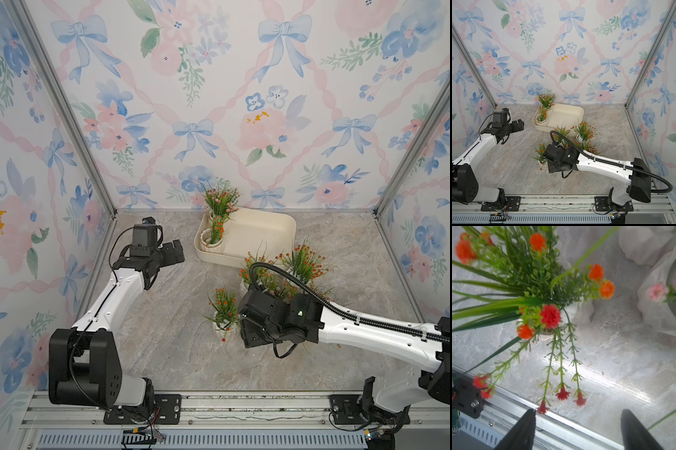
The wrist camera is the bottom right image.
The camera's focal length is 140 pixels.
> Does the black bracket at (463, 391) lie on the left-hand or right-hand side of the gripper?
left
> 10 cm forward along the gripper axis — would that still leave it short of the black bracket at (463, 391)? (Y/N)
Y
